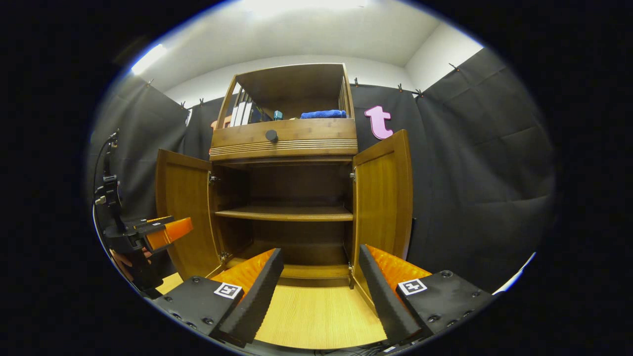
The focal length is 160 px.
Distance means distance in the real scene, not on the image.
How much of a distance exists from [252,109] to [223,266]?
2.645ft

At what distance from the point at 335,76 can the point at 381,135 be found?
53.0 cm

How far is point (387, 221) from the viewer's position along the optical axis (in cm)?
29.9

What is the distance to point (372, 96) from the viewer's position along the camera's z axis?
100.8cm

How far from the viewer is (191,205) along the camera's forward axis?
397mm

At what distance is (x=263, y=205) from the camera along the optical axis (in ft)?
2.65

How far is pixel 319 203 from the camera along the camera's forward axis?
87.9 cm

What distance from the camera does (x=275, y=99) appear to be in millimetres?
888

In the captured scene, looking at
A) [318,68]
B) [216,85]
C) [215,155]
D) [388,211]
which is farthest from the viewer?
[216,85]

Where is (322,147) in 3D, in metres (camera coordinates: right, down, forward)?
(0.015, -0.129, 0.508)

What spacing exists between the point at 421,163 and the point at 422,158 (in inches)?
1.69

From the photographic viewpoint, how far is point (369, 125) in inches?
38.33

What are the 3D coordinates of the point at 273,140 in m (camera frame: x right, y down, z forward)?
(-0.146, -0.155, 0.497)

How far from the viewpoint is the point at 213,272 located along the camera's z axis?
41.8 centimetres

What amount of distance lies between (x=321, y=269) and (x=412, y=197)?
587 millimetres

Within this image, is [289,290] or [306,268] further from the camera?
[306,268]

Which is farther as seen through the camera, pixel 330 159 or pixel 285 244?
pixel 285 244
